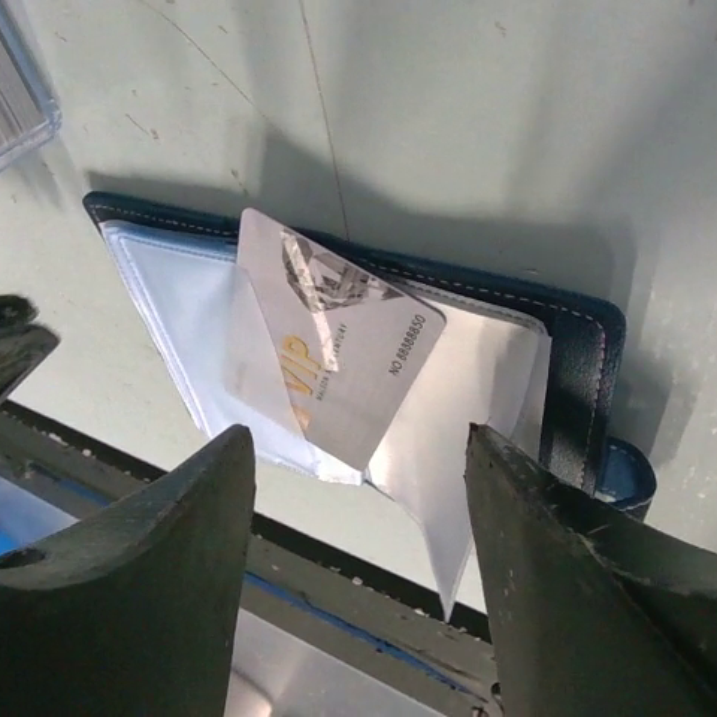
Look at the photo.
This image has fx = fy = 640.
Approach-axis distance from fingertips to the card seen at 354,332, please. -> Roughly 2.7 centimetres
